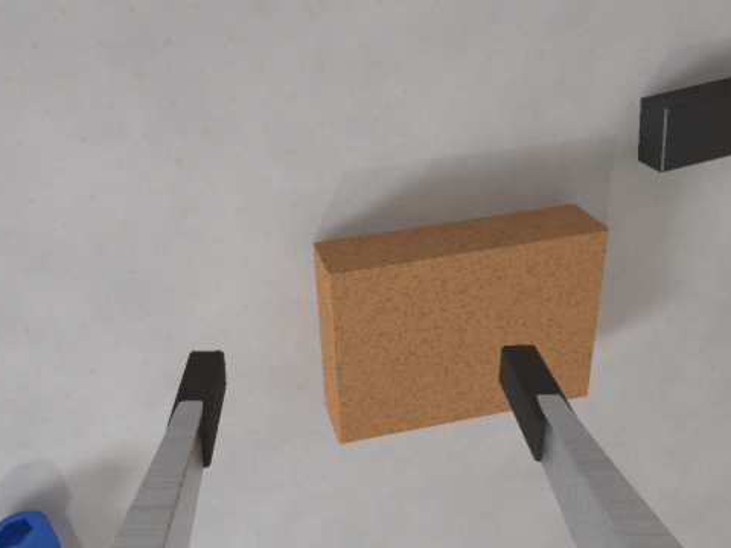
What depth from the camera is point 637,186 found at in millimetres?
353

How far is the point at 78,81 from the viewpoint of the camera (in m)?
0.27

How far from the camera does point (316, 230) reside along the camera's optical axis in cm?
32.0

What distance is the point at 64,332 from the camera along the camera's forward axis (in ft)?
1.02

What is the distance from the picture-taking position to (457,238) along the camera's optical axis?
1.049ft

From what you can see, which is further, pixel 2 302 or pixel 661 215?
pixel 661 215

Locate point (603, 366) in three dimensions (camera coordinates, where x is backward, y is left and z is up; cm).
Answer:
(-40.0, -12.5, -4.9)

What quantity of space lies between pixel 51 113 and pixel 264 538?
24.3cm

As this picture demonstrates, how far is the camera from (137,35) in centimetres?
26.6

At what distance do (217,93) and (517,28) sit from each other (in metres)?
0.12

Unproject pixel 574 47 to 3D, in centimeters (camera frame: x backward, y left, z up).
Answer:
(-31.4, -8.7, 9.4)

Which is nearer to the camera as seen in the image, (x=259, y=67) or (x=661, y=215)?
(x=259, y=67)

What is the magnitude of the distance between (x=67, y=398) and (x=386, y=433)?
14.4cm

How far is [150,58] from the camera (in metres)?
0.27

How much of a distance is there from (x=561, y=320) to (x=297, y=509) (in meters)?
0.17

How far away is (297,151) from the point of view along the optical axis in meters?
0.30
